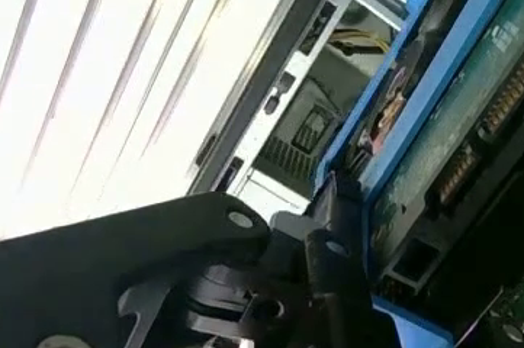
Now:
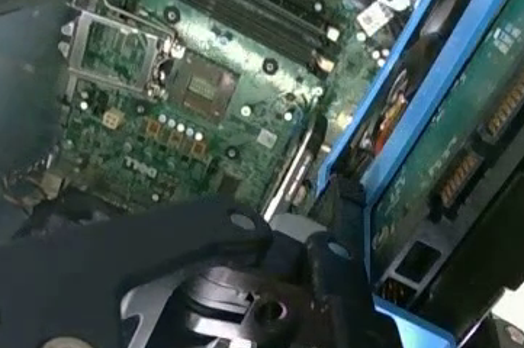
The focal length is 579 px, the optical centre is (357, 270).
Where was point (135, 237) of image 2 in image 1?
on the gripper
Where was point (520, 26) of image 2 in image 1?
moved
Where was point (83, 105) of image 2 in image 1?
hidden
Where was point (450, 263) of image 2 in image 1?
moved
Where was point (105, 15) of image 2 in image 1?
hidden
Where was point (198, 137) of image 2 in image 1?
hidden
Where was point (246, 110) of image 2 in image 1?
out of view
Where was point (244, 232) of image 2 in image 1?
on the gripper
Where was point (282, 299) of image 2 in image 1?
moved
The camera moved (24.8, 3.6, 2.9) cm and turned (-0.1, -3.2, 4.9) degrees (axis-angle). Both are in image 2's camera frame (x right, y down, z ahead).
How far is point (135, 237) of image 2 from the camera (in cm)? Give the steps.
In image 1: it moves with the camera, so can't triangulate
Depth ~ 9.1 cm
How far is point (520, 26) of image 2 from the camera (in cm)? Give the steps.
In image 1: it moved, so can't triangulate
Depth ~ 11.3 cm
